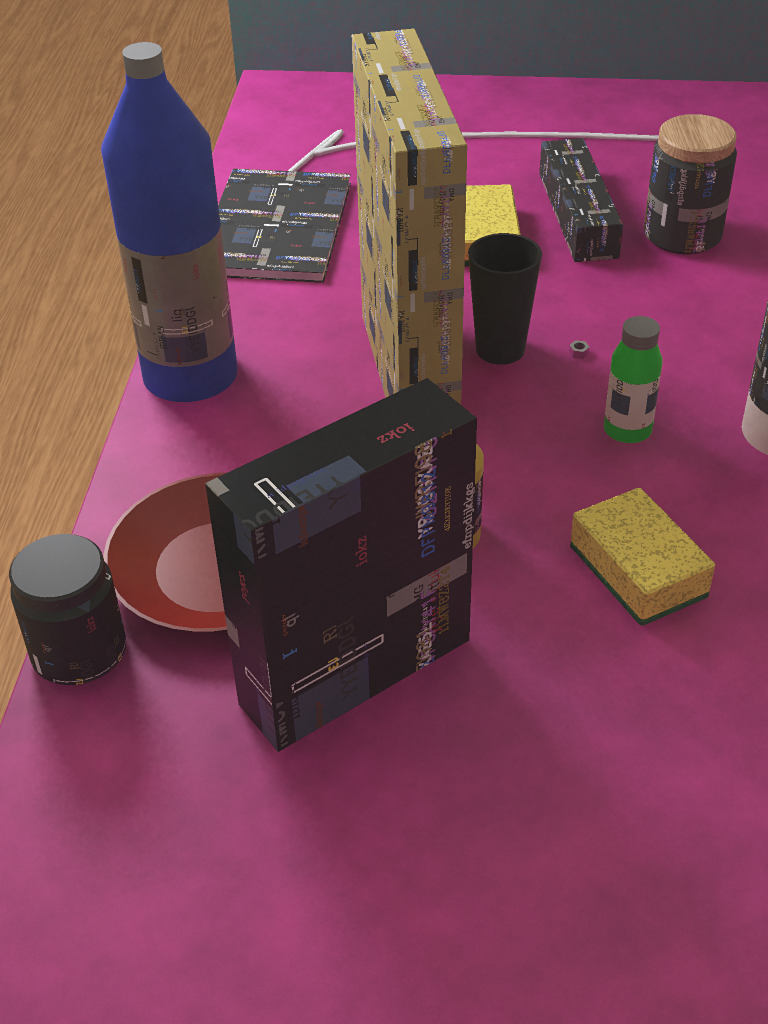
measured depth of the jar near x=690, y=183	132.1 centimeters.
measured distance the nut near x=579, y=349 to the jar near x=690, y=183	21.6 centimeters.
the bottle near x=169, y=234 depth value	110.6 centimeters.
the bottle near x=169, y=234–point x=404, y=543 distance	37.6 centimeters.
point x=148, y=515 / point x=630, y=403 distance	41.1 centimeters.
estimated 3D distance, point x=173, y=584 to point x=54, y=185	239.6 centimeters.
